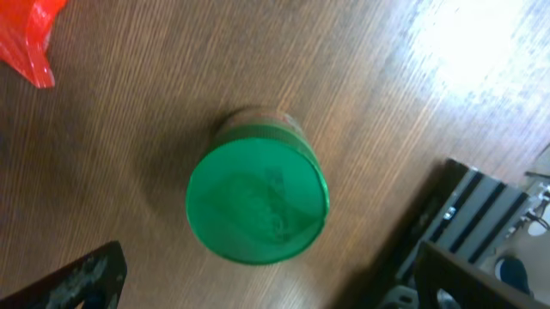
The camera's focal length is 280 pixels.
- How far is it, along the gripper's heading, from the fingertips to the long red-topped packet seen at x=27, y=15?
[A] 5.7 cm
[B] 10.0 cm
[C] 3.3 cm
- B
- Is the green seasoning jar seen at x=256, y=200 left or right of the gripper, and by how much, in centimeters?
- Left 0.7 cm.
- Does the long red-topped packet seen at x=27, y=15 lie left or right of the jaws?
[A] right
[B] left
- B
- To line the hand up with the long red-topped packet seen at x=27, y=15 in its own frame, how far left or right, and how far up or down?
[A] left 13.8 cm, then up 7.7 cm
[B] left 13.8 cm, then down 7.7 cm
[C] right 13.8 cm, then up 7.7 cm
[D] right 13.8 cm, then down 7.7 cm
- A
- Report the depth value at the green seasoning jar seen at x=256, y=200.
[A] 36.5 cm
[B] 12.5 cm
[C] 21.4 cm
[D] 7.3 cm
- B
